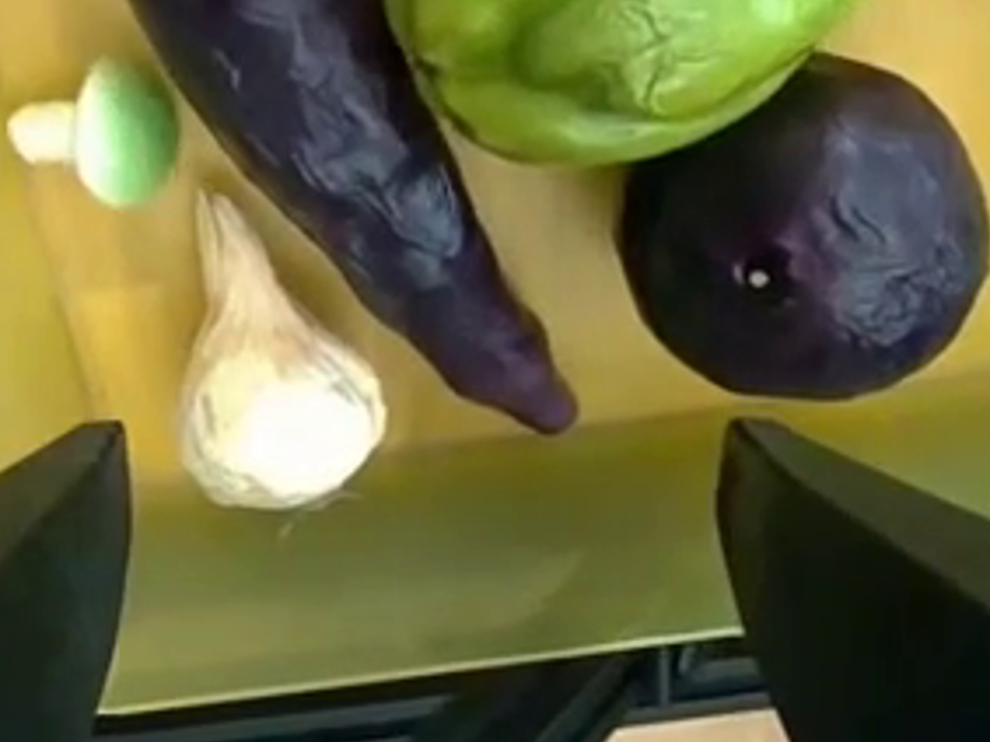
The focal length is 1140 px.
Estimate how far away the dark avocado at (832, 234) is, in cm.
22.5
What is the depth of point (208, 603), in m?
0.285
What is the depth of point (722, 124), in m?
0.209
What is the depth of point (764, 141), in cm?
22.2
